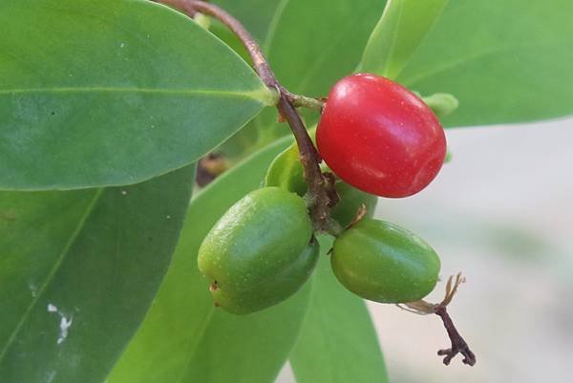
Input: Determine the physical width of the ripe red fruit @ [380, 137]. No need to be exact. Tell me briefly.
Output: Looks like 1 centimetre.
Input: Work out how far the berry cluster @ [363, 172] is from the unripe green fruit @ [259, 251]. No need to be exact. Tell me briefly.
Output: Roughly 1 centimetre in a straight line.
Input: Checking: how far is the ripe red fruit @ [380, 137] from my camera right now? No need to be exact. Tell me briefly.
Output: Approximately 10 centimetres.
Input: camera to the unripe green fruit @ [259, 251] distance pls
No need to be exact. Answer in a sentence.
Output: The depth is 10 centimetres.
